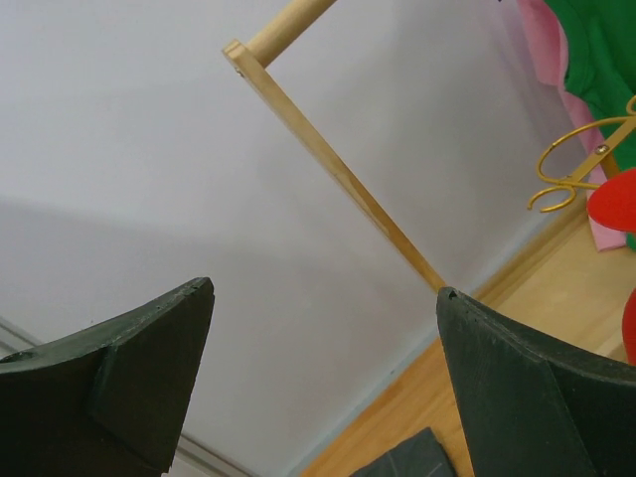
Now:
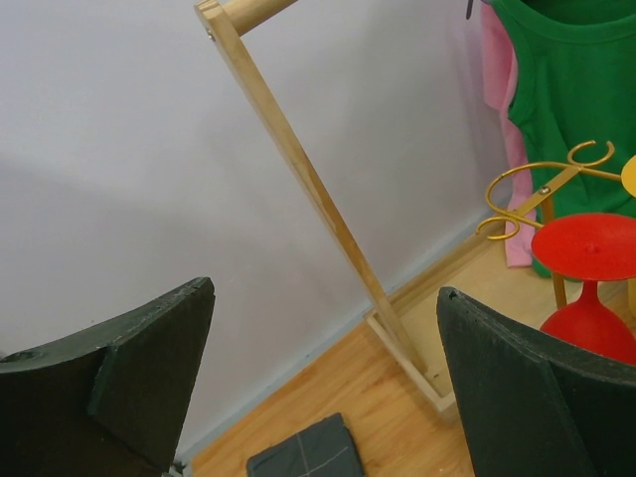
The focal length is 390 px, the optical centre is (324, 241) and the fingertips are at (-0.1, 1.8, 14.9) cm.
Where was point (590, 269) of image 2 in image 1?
out of view
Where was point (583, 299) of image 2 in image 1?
out of view
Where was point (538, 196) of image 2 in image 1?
[595, 157]
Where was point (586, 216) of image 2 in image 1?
out of view
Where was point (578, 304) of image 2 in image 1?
out of view
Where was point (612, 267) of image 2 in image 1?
out of view
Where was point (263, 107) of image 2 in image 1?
[296, 127]
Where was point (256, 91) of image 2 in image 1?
[287, 113]
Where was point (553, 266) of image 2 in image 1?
[615, 226]
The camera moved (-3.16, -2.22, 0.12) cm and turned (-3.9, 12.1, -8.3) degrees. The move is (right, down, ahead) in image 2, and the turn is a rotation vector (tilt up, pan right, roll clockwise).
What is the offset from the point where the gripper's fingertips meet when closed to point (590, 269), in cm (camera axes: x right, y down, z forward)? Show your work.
Same point in image 1: out of view, so can't triangulate
Estimated depth ~ 24.3 cm
Right of the camera ~ 16.9 cm
Down from the camera ~ 1.8 cm
From the fingertips = (right, down, depth) - fingertips = (16.9, 1.8, 24.3) - (-0.1, 1.8, 14.9) = (17.0, 0.0, 9.4) cm
Would the fingertips close on that exact spot? no
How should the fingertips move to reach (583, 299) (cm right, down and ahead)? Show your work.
Same point in image 1: out of view, so can't triangulate
Estimated depth ~ 28.3 cm
Right of the camera ~ 19.1 cm
Down from the camera ~ 4.3 cm
From the fingertips = (right, down, depth) - fingertips = (19.1, 4.3, 28.3) - (-0.1, 1.8, 14.9) = (19.2, 2.5, 13.4) cm
Would the fingertips close on that exact spot? no
